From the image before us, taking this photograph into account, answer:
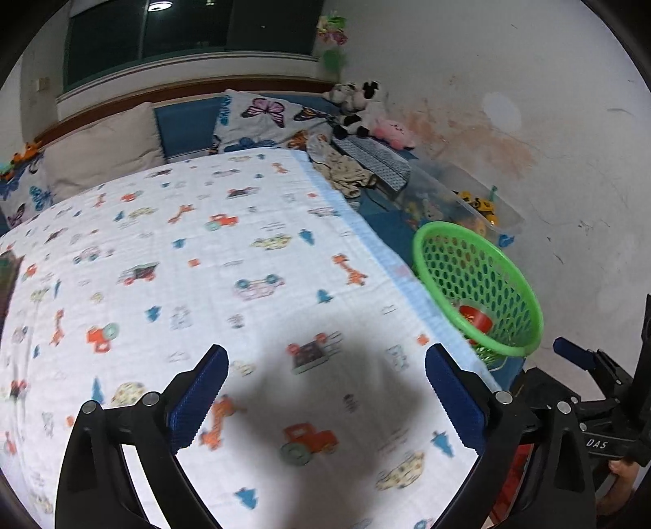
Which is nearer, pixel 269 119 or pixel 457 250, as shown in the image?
pixel 457 250

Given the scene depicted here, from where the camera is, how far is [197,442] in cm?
14.5

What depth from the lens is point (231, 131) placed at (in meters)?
0.933

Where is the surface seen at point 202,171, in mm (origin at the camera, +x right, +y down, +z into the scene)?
(-239, -208, 418)

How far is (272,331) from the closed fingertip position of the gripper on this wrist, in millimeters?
109

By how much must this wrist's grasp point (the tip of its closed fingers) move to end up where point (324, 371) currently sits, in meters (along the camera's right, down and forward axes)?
(0.000, 0.048, 0.079)

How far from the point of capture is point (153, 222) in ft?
0.981

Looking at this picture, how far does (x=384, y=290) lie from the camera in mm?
286

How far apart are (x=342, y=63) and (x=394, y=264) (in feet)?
5.728

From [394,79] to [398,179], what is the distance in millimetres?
663

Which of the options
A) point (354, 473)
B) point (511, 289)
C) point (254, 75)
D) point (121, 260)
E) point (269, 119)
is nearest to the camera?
point (354, 473)

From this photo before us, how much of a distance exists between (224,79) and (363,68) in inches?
33.32

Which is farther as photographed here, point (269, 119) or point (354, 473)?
point (269, 119)

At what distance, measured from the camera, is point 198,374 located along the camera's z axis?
80 mm

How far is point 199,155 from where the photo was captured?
0.983 m

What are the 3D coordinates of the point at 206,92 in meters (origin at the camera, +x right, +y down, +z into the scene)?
(-0.675, -1.054, 1.019)

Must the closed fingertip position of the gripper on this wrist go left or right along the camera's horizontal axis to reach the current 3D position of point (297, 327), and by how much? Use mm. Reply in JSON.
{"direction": "left", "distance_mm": 26}

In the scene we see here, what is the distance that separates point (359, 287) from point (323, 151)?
0.987 meters

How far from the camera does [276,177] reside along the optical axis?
0.432 meters

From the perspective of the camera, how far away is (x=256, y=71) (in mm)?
1329

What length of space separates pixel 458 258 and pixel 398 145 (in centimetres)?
86.7

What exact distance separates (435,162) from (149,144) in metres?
1.247

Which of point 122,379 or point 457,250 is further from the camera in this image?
point 457,250

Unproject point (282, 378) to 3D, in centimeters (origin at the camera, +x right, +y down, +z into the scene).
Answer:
(-3.6, 8.6, 19.8)

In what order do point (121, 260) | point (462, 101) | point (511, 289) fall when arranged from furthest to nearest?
1. point (462, 101)
2. point (511, 289)
3. point (121, 260)

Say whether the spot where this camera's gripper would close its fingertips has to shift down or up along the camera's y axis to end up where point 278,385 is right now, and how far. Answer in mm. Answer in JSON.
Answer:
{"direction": "down", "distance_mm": 56}

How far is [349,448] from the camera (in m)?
0.165
